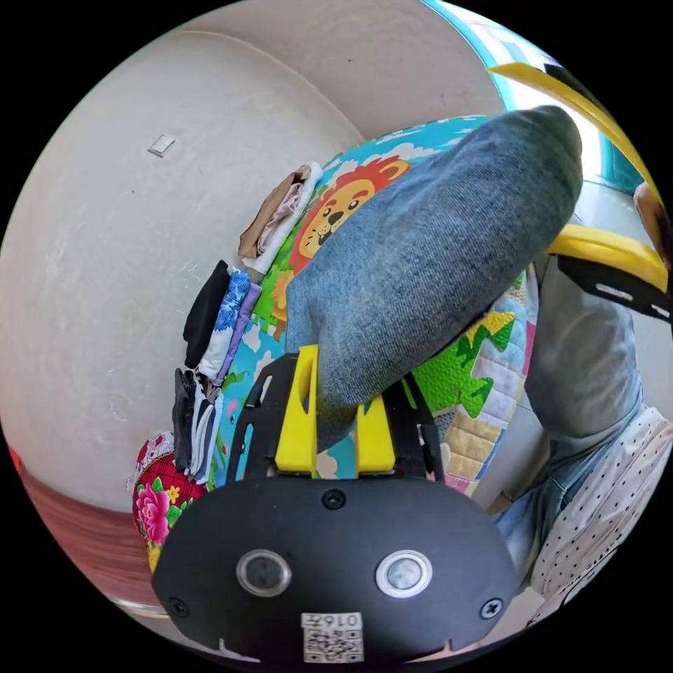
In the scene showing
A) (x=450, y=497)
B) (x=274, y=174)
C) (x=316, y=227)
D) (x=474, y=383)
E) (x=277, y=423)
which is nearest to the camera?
(x=450, y=497)

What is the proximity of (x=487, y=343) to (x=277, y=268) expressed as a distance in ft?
2.352

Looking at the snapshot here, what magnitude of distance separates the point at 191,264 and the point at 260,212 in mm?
469

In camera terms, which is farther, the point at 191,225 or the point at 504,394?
the point at 191,225

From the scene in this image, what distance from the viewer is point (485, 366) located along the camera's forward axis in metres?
0.232

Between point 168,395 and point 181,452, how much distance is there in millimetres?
507

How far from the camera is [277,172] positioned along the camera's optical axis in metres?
0.964

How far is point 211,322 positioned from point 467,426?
84.2 centimetres

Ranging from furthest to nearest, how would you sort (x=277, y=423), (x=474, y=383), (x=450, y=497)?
(x=474, y=383) → (x=277, y=423) → (x=450, y=497)

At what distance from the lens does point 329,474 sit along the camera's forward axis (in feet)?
1.018

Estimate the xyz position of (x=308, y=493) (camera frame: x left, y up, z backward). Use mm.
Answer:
(8, -43, -46)

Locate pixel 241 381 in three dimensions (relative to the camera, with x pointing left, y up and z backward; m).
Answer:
(0.349, -0.143, -0.655)

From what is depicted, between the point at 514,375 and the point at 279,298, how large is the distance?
633 millimetres

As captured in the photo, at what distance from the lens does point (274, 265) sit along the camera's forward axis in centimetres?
74.1

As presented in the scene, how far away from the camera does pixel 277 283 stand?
2.195 feet

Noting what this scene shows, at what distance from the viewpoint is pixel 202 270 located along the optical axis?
0.909 m

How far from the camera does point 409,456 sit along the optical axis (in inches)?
2.42

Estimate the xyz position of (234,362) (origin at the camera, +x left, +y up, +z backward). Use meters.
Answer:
(0.426, -0.085, -0.743)

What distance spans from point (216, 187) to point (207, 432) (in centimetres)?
126.7

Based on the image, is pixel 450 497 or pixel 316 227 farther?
pixel 316 227

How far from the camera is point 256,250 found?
2.402 feet

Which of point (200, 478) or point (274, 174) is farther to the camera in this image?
point (274, 174)

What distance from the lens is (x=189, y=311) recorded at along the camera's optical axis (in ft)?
3.010
